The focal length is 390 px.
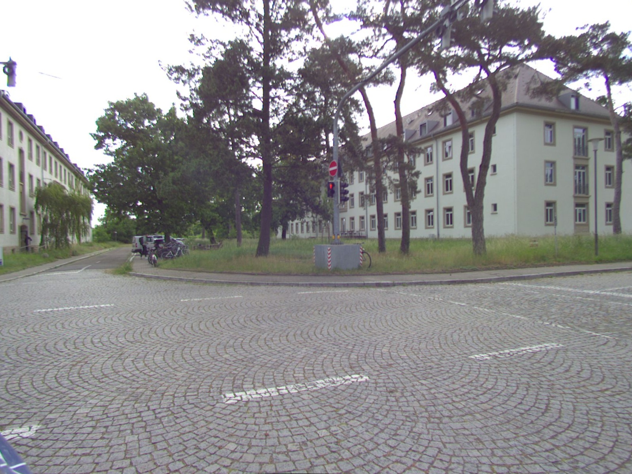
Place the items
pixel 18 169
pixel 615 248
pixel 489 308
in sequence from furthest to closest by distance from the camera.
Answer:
pixel 18 169, pixel 615 248, pixel 489 308

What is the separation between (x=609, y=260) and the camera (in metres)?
18.3

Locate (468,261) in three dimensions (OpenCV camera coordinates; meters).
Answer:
(6.19, 0.99, 16.40)

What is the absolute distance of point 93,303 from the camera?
9.36m

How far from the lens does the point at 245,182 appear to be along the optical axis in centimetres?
1754

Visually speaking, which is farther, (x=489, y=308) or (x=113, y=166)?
(x=113, y=166)

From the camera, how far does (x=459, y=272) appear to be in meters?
14.8

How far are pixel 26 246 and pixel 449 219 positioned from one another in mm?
40663

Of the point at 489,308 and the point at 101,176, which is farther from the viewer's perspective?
the point at 101,176

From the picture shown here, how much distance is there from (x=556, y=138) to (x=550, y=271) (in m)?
26.9

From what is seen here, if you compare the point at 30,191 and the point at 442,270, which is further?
the point at 30,191

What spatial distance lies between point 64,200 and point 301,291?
3577 cm

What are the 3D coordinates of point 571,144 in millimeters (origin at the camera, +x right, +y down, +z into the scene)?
(23568, -8319, 37509)

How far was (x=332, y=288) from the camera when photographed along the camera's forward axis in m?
12.4

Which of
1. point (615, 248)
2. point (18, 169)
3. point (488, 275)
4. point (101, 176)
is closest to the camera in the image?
point (488, 275)

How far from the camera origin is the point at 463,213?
4025 centimetres

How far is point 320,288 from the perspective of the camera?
1239cm

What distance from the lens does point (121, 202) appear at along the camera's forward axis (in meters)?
29.2

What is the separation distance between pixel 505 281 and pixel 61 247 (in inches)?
1532

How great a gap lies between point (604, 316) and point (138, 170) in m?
29.5

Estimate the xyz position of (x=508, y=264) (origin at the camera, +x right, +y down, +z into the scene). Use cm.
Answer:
(783, 110, 1647)

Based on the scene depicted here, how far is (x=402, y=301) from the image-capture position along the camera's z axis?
885 centimetres

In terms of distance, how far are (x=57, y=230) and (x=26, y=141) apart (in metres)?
8.39
